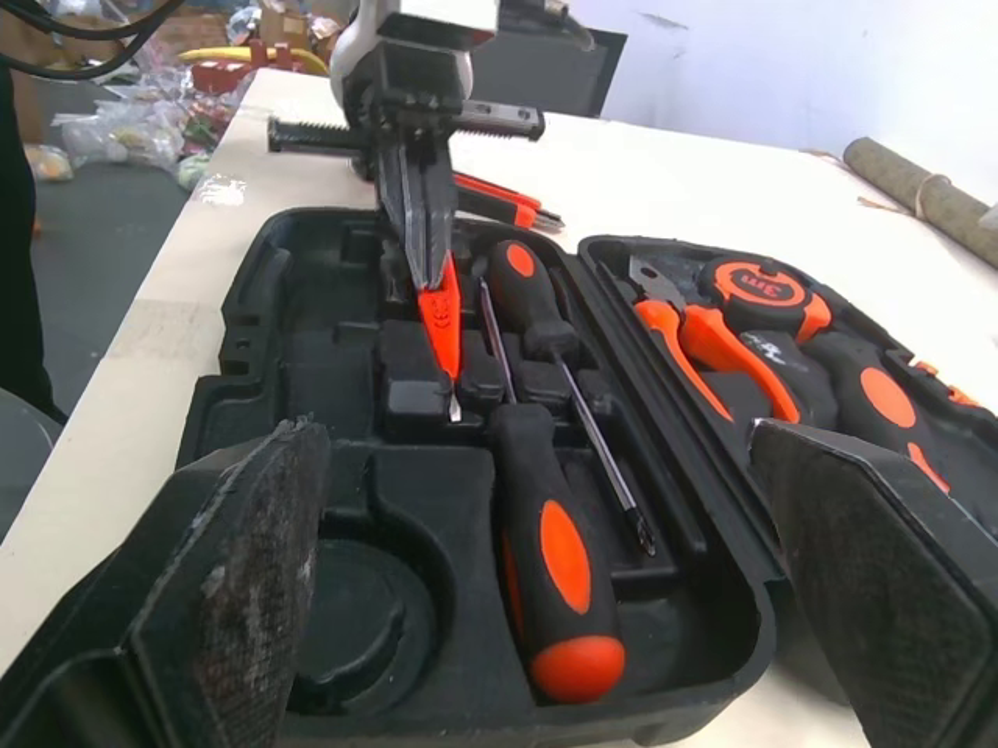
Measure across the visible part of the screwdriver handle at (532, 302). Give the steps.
Actual size ~ 2.6 cm
Edge pixels: (503, 317), (553, 292)
Apparent size = sqrt((553 - 503)**2 + (317 - 292)**2) = 56 px
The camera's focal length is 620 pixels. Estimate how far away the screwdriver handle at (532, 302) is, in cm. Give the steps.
Distance = focal length * actual size / apparent size = 620 * 2.6 / 56 = 28.8 cm
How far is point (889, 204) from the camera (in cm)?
67.9
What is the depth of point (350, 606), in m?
0.149
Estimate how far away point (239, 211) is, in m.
0.364
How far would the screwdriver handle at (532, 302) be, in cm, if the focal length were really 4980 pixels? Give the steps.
Distance = focal length * actual size / apparent size = 4980 * 2.6 / 56 = 231.2 cm
